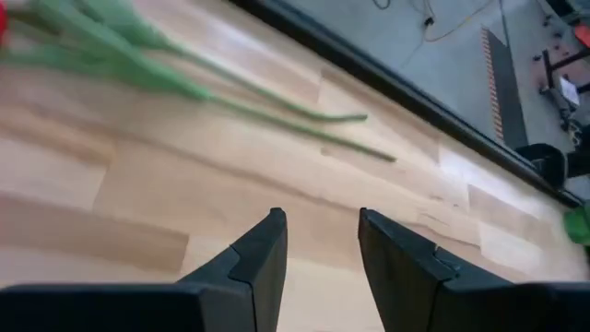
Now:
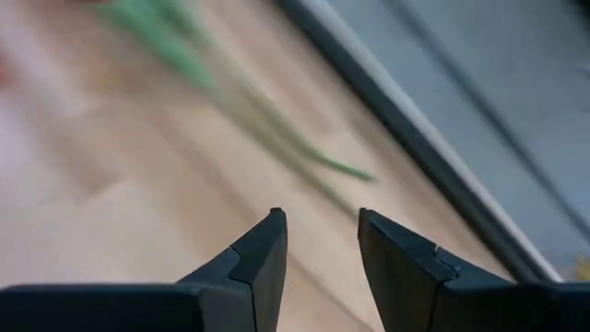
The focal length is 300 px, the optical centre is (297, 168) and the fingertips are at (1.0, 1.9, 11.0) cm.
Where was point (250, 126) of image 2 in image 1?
[258, 116]
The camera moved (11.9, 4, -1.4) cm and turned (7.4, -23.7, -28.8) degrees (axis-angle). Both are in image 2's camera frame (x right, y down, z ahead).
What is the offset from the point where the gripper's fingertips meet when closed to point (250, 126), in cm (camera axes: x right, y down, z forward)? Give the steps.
Same point in image 1: (258, 116)
Lens distortion: small
With the camera's turn undone = (258, 116) rotated by (-7.4, 23.7, 28.8) degrees = (401, 172)
Disparity in x = 401 - 250 = 151 px
Pixels from centre = 401 - 297 = 104 px
Depth = (focal length × move right - pixels from centre × move ahead) / disparity = (300 × 11.9 - 104 × (-1.4)) / 151 = (3570 - (-145.6)) / 151 = 3715.6 / 151 = 24.6 cm
Right of the camera = (x - centre x) × depth / focal length = (250 - 297) × 24.6 / 300 = -3.9 cm
Down from the camera = (y - centre y) × depth / focal length = (126 - 168) × 24.6 / 300 = -3.4 cm
From the fingertips = (right, down, depth) - fingertips = (-3.9, -3.4, 24.6) - (1.0, 1.9, 11.0) = (-4.9, -5.3, 13.6) cm
Between the fingers? no
